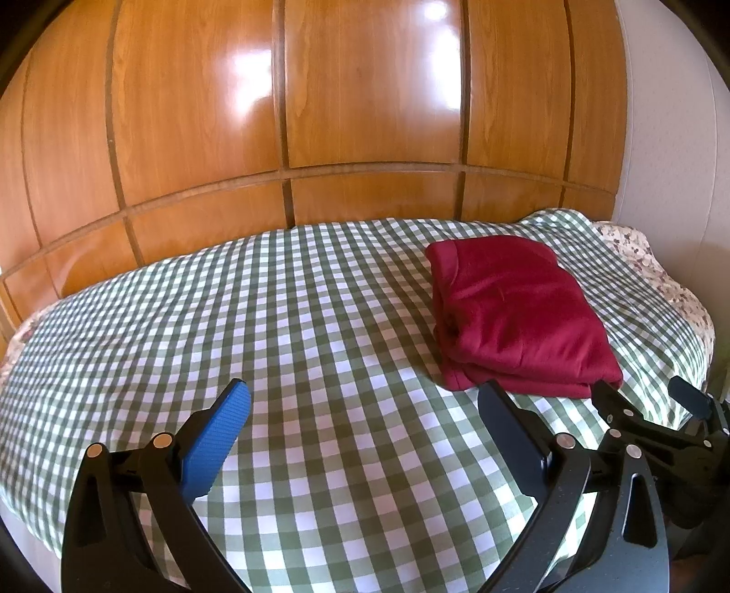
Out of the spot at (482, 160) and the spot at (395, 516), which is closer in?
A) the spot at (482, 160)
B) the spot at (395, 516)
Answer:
B
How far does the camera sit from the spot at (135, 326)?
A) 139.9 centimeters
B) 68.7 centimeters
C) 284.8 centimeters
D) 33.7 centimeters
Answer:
D
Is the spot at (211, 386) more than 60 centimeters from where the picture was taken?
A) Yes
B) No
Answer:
B
